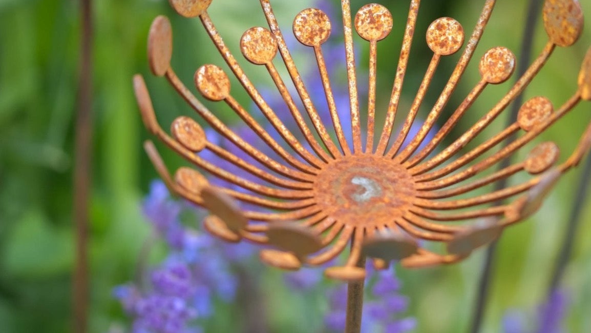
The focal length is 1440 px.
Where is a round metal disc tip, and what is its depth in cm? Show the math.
Position in the image: (160, 45)
Edge pixels: (159, 76), (162, 14)
Span in the image = sqrt((162 - 159)**2 + (76 - 14)**2) = 62 px
Physical span ~ 2.2 cm
Distance = focal length * physical span / span in the image = 1440 * 2.2 / 62 = 51.1 cm
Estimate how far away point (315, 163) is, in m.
0.550
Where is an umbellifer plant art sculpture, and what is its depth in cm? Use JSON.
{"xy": [368, 155], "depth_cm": 54.9}
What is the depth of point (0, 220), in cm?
90.6
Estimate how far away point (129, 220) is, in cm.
87.4
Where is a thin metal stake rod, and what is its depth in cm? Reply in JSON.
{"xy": [82, 204], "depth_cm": 67.8}
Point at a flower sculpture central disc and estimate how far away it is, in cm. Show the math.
Position in the image: (365, 190)
Edge pixels: (314, 187), (414, 194)
Span in the image = sqrt((414 - 314)**2 + (194 - 187)**2) = 100 px
Physical span ~ 3.7 cm
Distance = focal length * physical span / span in the image = 1440 * 3.7 / 100 = 53.3 cm
